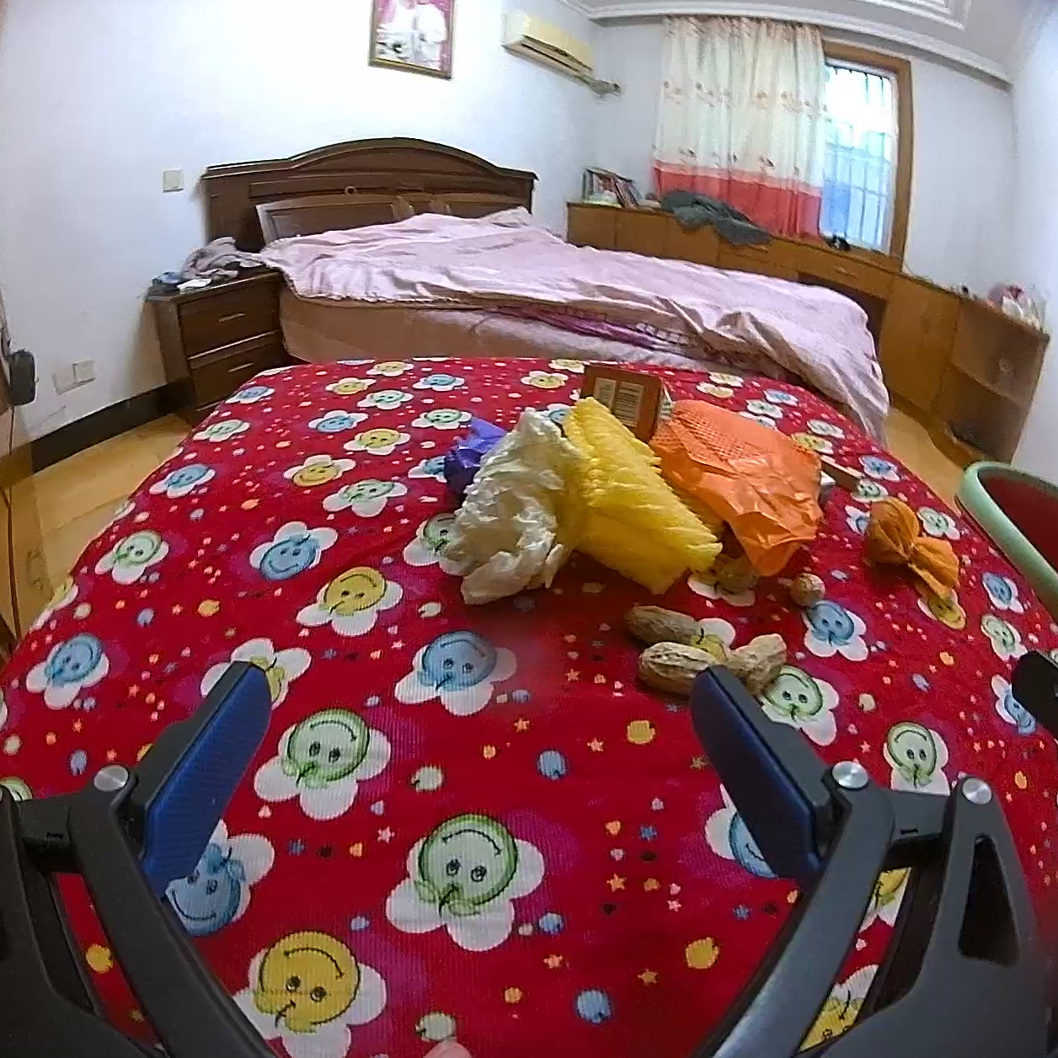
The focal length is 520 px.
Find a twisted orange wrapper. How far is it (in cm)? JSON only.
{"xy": [908, 545], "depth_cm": 20.7}
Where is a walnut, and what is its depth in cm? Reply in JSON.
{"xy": [809, 589], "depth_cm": 18.8}
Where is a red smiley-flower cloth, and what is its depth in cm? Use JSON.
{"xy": [407, 722], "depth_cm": 15.2}
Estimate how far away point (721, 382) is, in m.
0.455
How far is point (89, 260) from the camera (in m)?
1.303
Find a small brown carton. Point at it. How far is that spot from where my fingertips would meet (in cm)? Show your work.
Where the fingertips would meet: at (483, 655), depth ~ 13.1 cm
Small brown carton: at (622, 398), depth ~ 26.2 cm
Forward = object depth - fingertip depth = 26.2 - 13.1 = 13.1 cm
Right of the fingertips ~ 7.3 cm
Down from the fingertips ~ -9.9 cm
Distance = sqrt(forward**2 + right**2 + down**2) = sqrt(13.1**2 + 7.3**2 + (-9.9)**2) = 18.0 cm
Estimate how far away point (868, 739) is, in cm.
13.4
